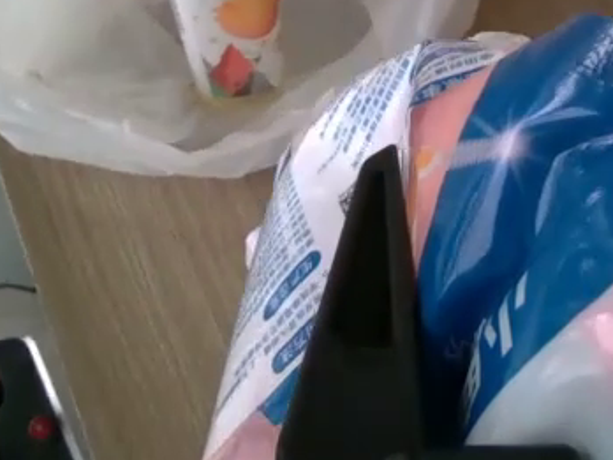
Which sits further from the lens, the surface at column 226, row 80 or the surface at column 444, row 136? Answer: the surface at column 226, row 80
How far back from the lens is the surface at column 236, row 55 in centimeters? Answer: The depth is 36.5 cm.
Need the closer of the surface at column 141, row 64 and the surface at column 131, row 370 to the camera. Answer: Should be the surface at column 131, row 370.
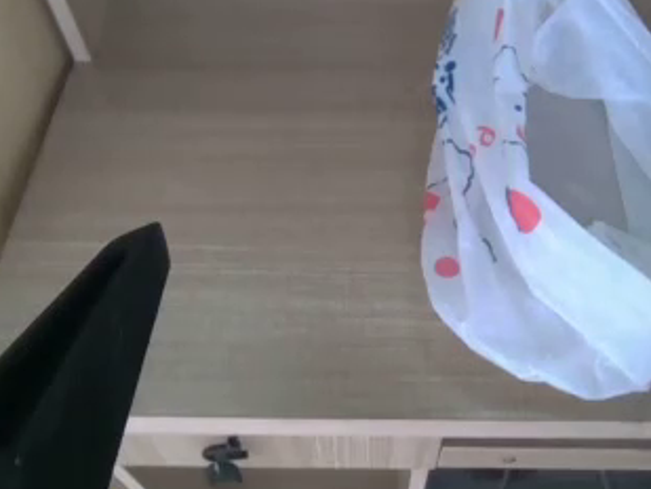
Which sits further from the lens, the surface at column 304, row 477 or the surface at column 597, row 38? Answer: the surface at column 304, row 477
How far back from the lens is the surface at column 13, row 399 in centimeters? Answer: The depth is 8.7 cm.
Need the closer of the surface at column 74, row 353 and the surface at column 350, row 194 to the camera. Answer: Should be the surface at column 74, row 353.
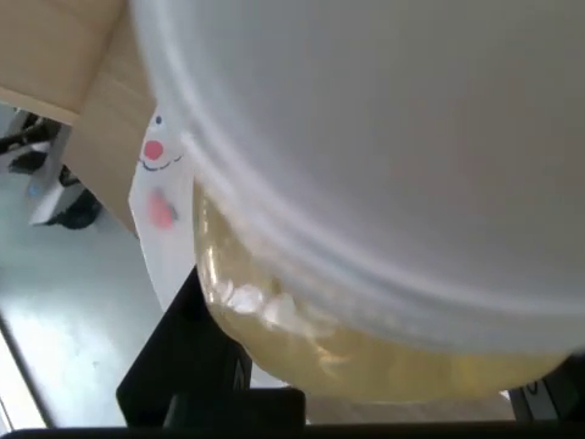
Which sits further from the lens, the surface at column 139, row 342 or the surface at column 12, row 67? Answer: the surface at column 139, row 342
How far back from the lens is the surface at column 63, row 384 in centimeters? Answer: The depth is 176.5 cm.
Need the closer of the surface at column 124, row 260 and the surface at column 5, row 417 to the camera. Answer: Should be the surface at column 124, row 260.
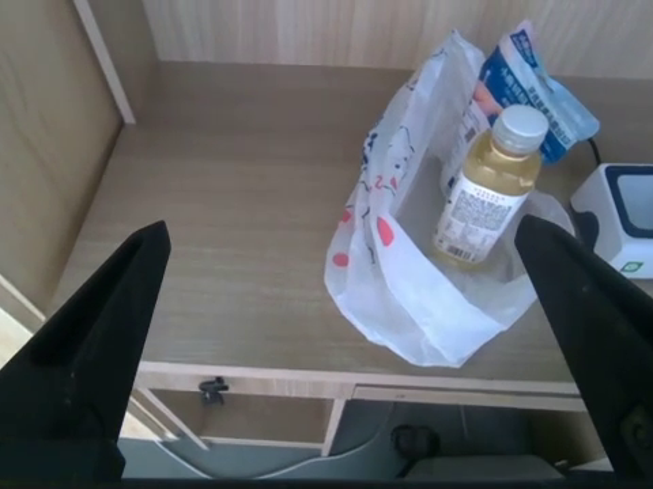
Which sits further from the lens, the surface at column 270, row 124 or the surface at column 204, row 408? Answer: the surface at column 204, row 408
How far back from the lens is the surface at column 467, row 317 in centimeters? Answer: The depth is 37.1 cm.
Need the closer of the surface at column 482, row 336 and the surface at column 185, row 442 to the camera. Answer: Should be the surface at column 482, row 336.
